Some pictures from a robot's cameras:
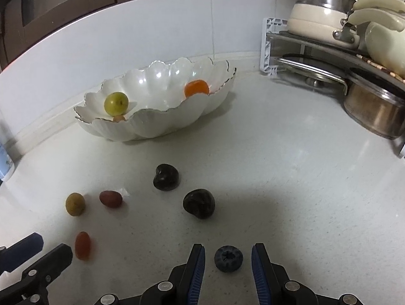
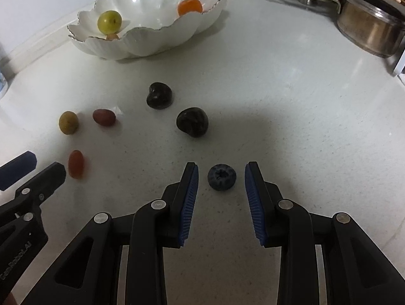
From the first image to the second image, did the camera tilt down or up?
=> down
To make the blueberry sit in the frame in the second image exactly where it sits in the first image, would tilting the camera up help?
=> yes
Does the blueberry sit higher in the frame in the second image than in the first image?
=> yes
